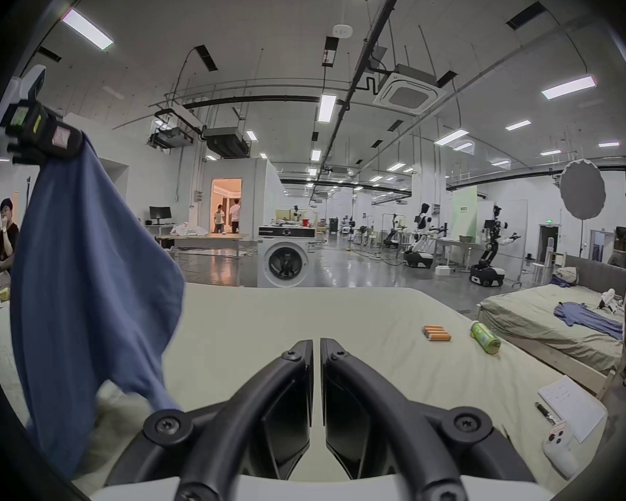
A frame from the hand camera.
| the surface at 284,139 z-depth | 8.02 m |
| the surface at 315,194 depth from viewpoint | 7.95 m |
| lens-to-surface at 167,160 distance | 5.23 m |
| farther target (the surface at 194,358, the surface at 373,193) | the surface at 373,193 |
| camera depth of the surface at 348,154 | 8.20 m |
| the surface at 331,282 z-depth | 3.25 m |
